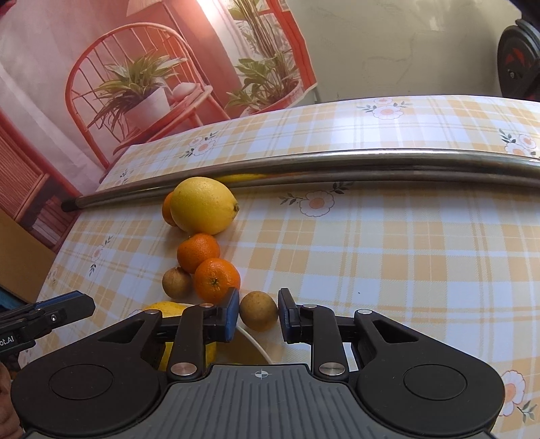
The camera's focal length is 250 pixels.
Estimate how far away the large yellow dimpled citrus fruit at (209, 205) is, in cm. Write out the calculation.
Actual span ~ 6.2 cm
Opposite edges: (170, 205), (238, 206)
Span in pixels = sqrt((238 - 170)**2 + (206 - 205)**2) = 68 px
Distance = focal length * actual span / span in pixels = 250 * 6.2 / 68 = 22.8 cm
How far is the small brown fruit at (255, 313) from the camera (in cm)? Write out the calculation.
Actual span ~ 2.1 cm
Opposite edges: (245, 324), (271, 298)
Span in pixels = sqrt((271 - 245)**2 + (324 - 298)**2) = 37 px
Distance = focal length * actual span / span in pixels = 250 * 2.1 / 37 = 14.2 cm
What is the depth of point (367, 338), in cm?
7.1
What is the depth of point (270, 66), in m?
0.800
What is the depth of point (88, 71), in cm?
45.1
